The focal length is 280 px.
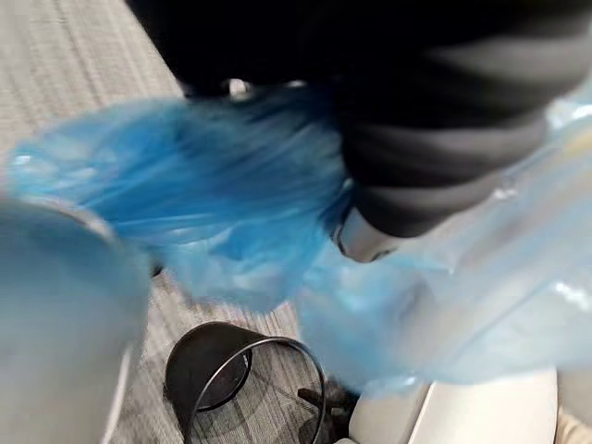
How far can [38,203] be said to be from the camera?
12.2cm

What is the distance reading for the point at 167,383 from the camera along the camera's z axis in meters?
0.532

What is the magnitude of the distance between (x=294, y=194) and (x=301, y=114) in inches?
1.08

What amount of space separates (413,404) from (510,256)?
1.588 feet

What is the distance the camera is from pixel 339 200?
100 mm

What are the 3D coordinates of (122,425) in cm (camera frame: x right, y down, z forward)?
(-32.8, 35.5, 50.3)

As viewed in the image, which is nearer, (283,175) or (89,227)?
(283,175)

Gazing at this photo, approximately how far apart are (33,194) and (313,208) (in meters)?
0.116

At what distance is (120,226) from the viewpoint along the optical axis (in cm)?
12.1

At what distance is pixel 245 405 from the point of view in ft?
2.099

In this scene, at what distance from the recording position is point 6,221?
4.94 inches

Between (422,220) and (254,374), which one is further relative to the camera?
(254,374)

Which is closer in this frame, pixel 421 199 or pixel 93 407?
pixel 421 199

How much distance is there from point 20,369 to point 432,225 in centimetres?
19.0

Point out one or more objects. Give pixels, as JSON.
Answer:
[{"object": "blue film", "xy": [193, 203]}]

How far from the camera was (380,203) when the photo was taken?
70 millimetres

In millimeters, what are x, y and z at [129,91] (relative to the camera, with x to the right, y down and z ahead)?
(-315, -250, 504)

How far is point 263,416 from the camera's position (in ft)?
2.194
